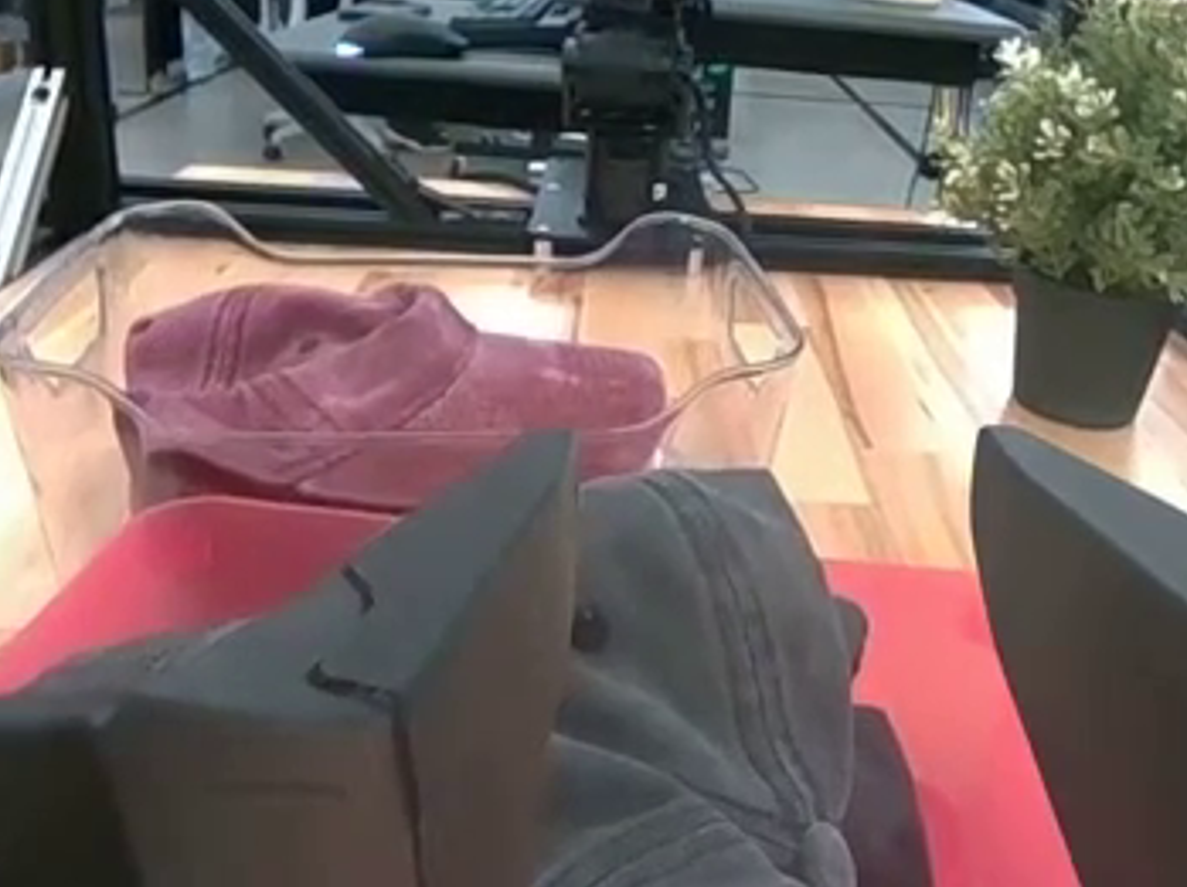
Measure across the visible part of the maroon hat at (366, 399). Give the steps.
True span ≈ 18.2 cm
Edge pixels: (134, 399), (664, 399)
Apparent span = 664 - 134 = 530 px
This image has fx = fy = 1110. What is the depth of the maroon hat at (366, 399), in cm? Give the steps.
Distance from the camera = focal length × true span / apparent span = 1110 × 18.2 / 530 = 38.1 cm
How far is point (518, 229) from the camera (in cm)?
76.7
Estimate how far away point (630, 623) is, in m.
0.247
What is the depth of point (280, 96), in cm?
73.8
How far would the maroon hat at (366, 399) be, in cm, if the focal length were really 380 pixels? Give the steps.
Distance from the camera = focal length × true span / apparent span = 380 × 18.2 / 530 = 13.0 cm
